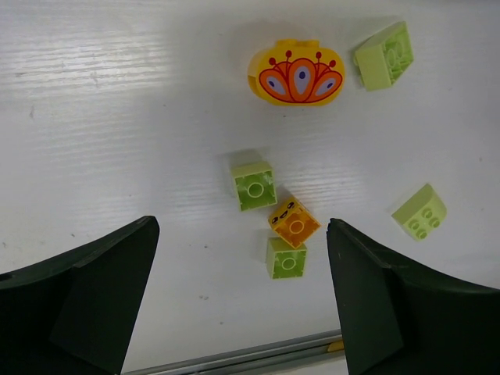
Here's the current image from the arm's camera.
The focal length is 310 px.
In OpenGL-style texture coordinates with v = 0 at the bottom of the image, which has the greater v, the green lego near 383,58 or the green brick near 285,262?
the green lego
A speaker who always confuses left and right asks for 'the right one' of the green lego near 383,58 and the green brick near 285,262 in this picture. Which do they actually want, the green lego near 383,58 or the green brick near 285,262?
the green brick
